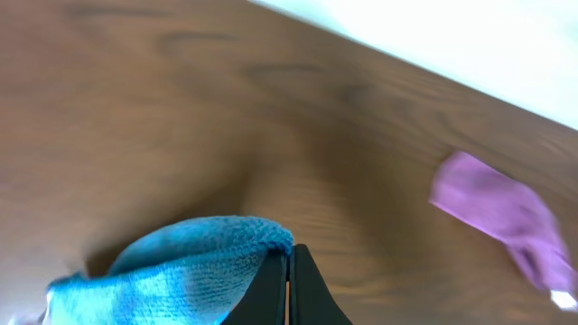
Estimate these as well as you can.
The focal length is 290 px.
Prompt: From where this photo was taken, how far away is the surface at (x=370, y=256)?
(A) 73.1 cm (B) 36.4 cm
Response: (B) 36.4 cm

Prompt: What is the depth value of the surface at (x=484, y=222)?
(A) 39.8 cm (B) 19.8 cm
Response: (A) 39.8 cm

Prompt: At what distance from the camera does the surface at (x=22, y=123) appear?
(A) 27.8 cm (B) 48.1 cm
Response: (A) 27.8 cm

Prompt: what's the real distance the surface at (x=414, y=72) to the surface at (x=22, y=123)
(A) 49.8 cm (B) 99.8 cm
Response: (A) 49.8 cm

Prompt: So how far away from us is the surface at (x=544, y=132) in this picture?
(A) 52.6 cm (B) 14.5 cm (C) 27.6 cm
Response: (A) 52.6 cm

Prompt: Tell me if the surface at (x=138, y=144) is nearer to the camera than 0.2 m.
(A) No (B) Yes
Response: (A) No

